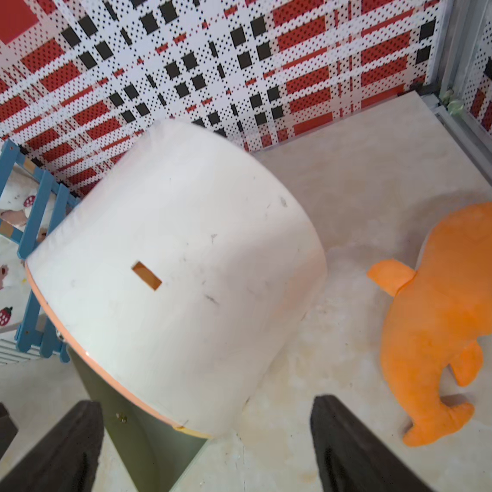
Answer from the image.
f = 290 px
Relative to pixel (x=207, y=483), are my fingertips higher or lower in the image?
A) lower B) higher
B) higher
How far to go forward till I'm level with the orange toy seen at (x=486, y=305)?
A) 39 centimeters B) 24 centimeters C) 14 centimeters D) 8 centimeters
C) 14 centimeters
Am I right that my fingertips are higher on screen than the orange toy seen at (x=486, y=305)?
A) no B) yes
A) no
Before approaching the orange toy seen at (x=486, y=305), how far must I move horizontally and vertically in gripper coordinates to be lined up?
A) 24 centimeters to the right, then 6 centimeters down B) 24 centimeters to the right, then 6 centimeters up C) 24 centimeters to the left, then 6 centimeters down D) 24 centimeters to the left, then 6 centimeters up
A) 24 centimeters to the right, then 6 centimeters down
